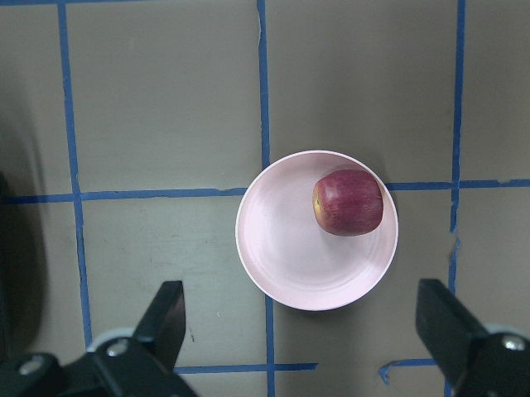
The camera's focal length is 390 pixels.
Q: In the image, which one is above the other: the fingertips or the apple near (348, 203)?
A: the apple near (348, 203)
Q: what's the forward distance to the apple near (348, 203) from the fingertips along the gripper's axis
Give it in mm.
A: 255
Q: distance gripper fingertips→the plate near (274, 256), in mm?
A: 336
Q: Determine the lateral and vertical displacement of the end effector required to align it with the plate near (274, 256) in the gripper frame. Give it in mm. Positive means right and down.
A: [-15, 105]
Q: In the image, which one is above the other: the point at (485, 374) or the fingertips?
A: the fingertips
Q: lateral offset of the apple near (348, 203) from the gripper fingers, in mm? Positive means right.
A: 64
